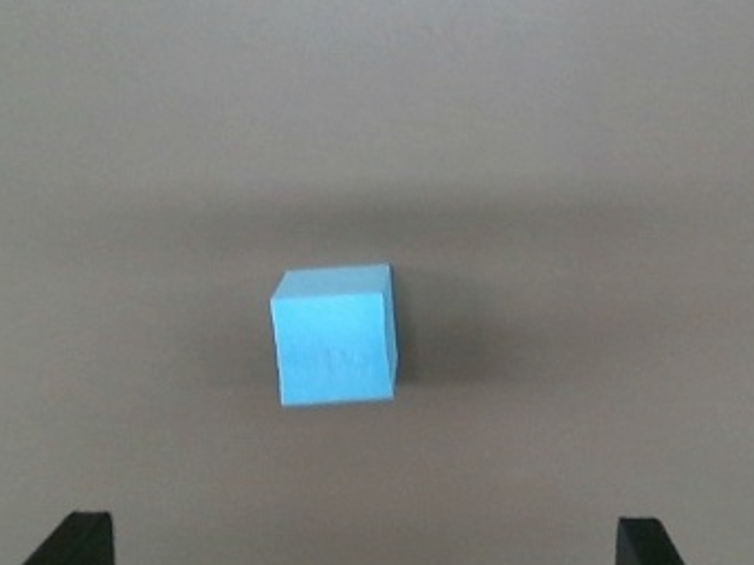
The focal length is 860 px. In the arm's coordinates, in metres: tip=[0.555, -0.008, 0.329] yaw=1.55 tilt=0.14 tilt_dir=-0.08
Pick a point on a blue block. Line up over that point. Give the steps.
Blue block: pixel (335, 313)
Where the gripper would land: (408, 189)
Gap right in the picture: about -0.039 m
Gap up in the picture: about -0.054 m
Picture right, in the arm's axes = (cos(yaw), sin(yaw)) = (cos(1.55), sin(1.55)) = (0.021, 1.000)
Picture up, in the arm's axes = (-sin(yaw), cos(yaw)) = (-1.000, 0.021)
Move = gap right * picture right + gap up * picture up = -0.039 * (0.021, 1.000) + (-0.054) * (-1.000, 0.021) = (0.053, -0.040) m
Target = tip + move = (0.555, -0.008) + (0.053, -0.040) = (0.608, -0.048) m
Length of the move = sqrt(0.053^2 + (-0.040)^2) = 0.066 m
Lined up before moving (within 0.02 m)? 0.066 >= 0.02, so no
